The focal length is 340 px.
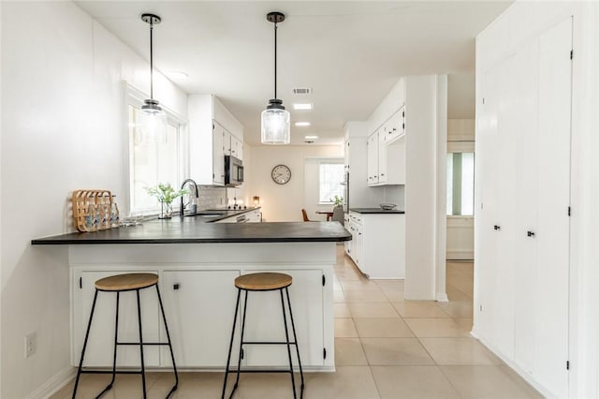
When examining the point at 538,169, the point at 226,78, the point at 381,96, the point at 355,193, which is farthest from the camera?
the point at 355,193

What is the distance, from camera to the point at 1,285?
1785 millimetres

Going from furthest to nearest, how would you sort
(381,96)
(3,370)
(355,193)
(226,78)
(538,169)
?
(355,193)
(381,96)
(226,78)
(538,169)
(3,370)

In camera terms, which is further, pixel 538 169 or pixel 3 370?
pixel 538 169

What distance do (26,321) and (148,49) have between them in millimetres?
2353

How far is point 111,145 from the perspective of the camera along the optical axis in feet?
9.21

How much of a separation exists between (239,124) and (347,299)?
383 centimetres

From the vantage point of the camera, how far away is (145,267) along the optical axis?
2.32m

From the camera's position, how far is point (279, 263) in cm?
233

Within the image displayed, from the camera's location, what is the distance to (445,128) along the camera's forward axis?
3.81m

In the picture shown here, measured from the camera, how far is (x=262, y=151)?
9.08 meters

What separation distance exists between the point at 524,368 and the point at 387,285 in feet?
7.51

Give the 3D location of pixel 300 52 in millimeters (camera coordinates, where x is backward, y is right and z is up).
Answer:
(-3186, 13, 1362)

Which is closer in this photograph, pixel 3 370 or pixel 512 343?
pixel 3 370

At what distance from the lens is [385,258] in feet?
15.8

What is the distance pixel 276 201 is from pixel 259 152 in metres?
1.39

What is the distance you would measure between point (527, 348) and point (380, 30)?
2.53 metres

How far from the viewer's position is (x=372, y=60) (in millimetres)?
3391

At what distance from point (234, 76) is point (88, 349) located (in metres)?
2.89

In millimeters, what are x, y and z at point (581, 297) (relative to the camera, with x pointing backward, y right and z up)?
(-1799, 1481, -513)

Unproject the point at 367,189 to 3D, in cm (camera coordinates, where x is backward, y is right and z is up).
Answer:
(-638, 126, 18)

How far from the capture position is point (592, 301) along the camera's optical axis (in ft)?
5.73

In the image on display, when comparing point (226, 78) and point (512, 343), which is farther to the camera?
point (226, 78)
